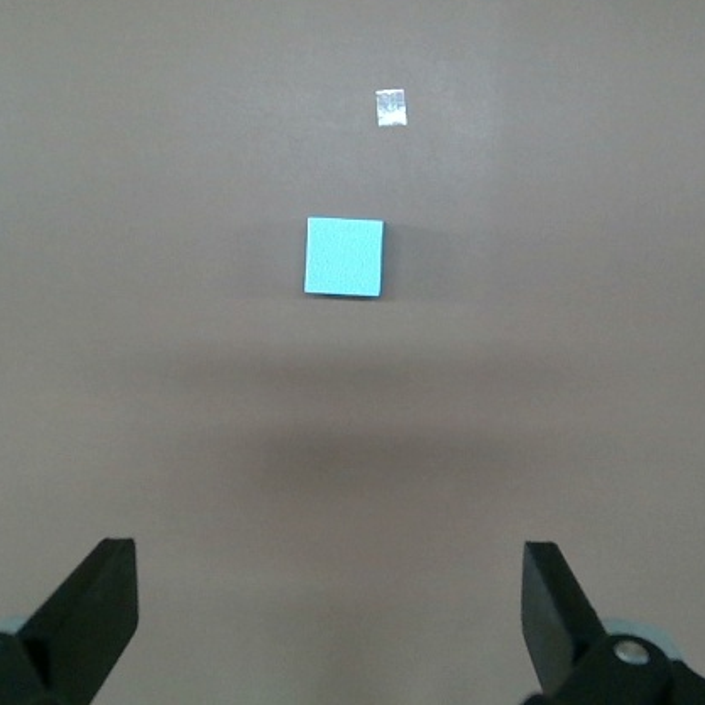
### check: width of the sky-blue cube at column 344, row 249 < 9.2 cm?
yes

